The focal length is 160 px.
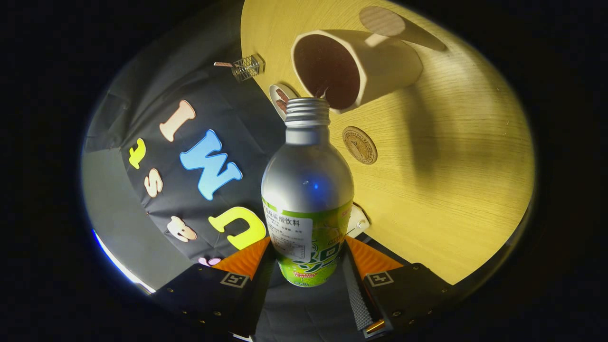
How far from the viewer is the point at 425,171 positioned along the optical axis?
0.231 m

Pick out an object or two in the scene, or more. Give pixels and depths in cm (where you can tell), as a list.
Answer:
- cup [353,66]
- tabletop [451,189]
- bottle [307,189]: 8.2 cm

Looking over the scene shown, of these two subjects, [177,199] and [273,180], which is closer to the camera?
[273,180]

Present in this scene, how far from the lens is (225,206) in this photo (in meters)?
0.726

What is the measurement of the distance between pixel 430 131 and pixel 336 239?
0.745 feet

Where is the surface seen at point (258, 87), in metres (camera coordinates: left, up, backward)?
(0.261, 0.529, -0.643)

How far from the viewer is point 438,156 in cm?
18.8

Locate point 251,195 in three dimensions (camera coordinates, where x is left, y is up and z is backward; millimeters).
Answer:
(293, -109, -746)

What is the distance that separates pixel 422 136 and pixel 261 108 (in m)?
0.713

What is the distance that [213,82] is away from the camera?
563 millimetres

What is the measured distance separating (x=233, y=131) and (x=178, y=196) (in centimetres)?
52.9

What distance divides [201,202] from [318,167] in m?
0.853

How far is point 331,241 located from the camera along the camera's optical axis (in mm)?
100

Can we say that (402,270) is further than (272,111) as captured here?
No

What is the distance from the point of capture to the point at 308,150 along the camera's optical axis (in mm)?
87

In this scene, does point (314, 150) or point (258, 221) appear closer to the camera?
point (314, 150)

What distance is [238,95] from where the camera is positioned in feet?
2.062

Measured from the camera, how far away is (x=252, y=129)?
690 millimetres
